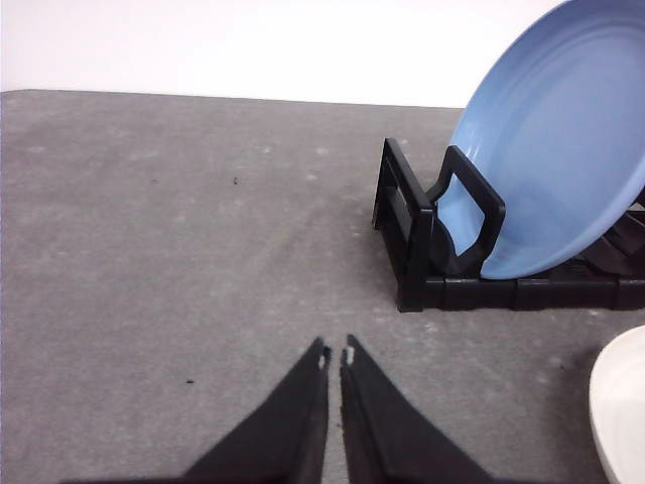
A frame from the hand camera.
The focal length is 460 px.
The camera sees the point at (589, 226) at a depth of 24.5 centimetres.
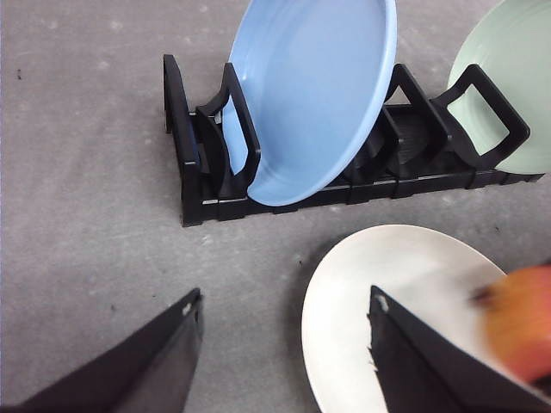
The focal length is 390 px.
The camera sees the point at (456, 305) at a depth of 33.8 centimetres.
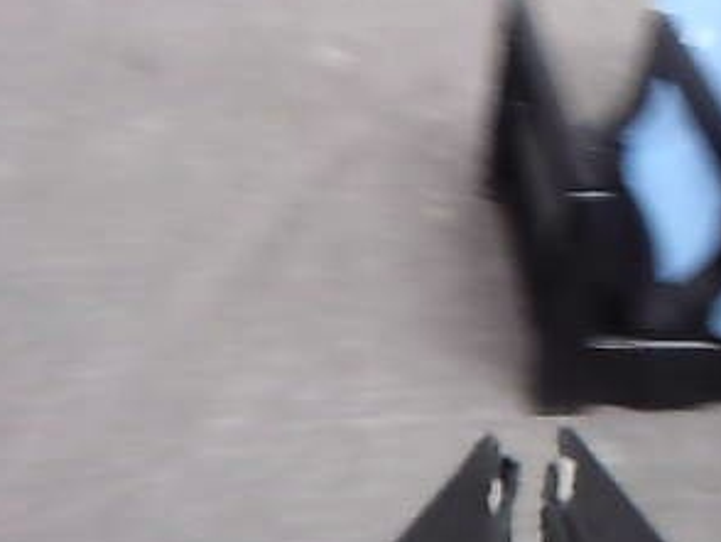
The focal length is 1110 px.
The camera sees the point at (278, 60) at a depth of 47.7 centimetres.
